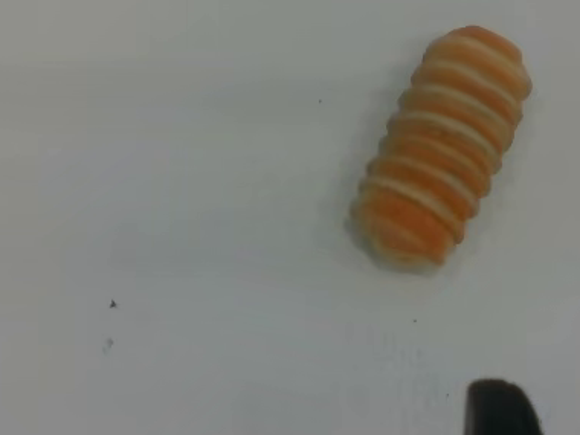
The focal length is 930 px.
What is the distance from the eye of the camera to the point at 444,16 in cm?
56.2

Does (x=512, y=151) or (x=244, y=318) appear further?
(x=512, y=151)

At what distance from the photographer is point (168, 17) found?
1.831ft

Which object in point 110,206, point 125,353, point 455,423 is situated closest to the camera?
point 455,423

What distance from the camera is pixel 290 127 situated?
1.727 feet

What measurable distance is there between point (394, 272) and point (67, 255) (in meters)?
0.169

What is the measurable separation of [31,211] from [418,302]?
0.209m

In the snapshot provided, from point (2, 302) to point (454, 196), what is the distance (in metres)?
0.233

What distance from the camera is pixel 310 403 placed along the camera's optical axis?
0.457m

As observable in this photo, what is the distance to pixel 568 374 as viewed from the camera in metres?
0.465

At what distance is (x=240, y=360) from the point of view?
1.531 ft

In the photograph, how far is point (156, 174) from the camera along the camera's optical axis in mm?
512

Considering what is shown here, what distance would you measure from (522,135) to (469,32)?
0.214 feet

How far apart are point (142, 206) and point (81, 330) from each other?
0.074 metres

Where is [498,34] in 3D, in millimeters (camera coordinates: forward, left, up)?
(540, -121, 107)

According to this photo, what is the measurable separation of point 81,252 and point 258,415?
4.99 inches

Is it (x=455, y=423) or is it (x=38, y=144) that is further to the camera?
(x=38, y=144)

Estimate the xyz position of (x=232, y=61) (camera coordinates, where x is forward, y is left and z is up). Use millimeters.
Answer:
(546, 33, 90)

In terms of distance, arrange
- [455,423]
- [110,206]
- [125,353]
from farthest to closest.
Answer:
[110,206] > [125,353] > [455,423]

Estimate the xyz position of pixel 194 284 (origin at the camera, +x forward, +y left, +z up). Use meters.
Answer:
(0.485, 0.049, -0.035)

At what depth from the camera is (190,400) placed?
0.458 meters

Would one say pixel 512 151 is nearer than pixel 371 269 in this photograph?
No

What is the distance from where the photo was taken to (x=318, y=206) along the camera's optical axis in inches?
19.88
